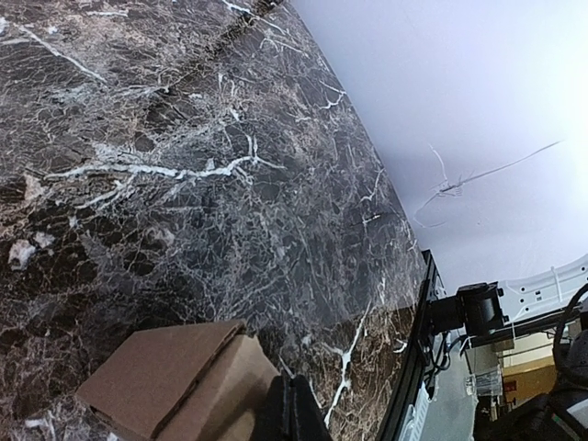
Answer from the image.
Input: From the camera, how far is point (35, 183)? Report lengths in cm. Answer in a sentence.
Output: From the lens, point (35, 183) is about 13.2cm away.
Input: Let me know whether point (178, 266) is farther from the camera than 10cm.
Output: Yes
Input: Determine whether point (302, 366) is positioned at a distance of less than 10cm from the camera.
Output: No
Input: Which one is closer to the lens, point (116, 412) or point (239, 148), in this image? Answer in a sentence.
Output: Of point (116, 412) and point (239, 148), the camera is closer to point (116, 412).
